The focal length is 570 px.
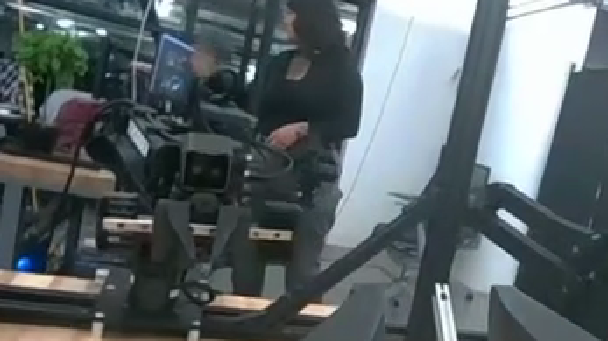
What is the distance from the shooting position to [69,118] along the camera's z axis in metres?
2.258

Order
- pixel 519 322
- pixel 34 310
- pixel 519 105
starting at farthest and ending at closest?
1. pixel 519 105
2. pixel 34 310
3. pixel 519 322

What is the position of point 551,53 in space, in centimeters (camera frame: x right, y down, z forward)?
(163.7, -78.4, 362.5)

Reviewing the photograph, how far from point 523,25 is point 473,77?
3.372 meters

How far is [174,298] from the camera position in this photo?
0.741 m

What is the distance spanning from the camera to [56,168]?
6.144 feet

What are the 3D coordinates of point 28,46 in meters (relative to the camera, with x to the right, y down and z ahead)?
(-0.862, -0.390, 1.981)

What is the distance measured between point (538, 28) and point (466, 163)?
3.391 m

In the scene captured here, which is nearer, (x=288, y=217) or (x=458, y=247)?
(x=288, y=217)

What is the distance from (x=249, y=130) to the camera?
62.3 centimetres

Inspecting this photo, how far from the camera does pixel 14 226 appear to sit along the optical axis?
1894 millimetres

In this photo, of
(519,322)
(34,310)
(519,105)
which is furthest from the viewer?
(519,105)

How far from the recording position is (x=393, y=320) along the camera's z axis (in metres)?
0.830

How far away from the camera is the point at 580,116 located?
290.7 centimetres

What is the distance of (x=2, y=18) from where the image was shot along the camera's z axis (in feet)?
14.370

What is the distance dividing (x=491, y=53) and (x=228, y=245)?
45.0cm

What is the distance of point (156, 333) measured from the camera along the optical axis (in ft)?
2.319

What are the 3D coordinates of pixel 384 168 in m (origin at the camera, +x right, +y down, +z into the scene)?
(0.639, -0.012, 4.420)

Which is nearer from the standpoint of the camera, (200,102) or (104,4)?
(200,102)

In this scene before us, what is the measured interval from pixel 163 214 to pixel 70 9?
4393mm

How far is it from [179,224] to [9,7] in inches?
176.06

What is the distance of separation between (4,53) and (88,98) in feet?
8.066

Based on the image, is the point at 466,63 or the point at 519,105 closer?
the point at 466,63
